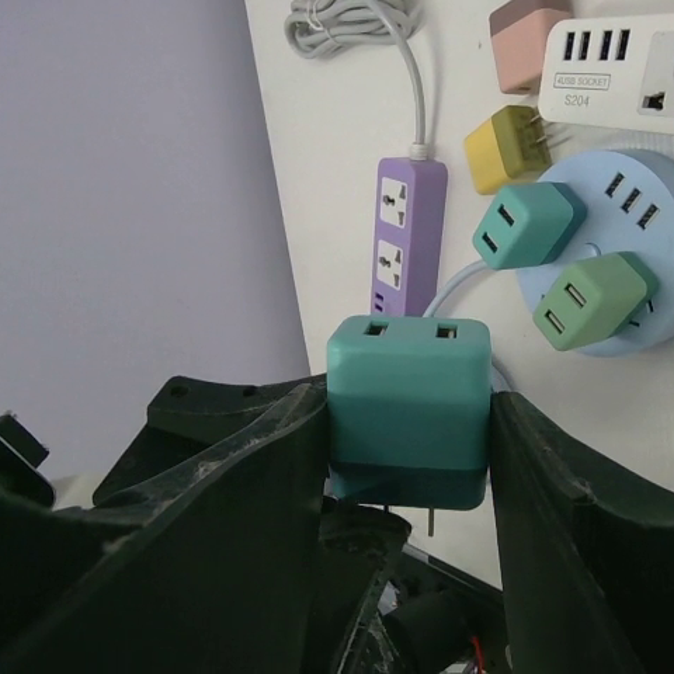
How much is the width of the plug seen at (530, 223) (centimetres)? Just the number.
5.5
Tell me the distance from the camera to the purple power strip seen at (412, 193). (Unit: centimetres) Just the number.
39.6
What is the distance between the camera and the plug seen at (530, 223) (centimetres)? Just the number.
25.9
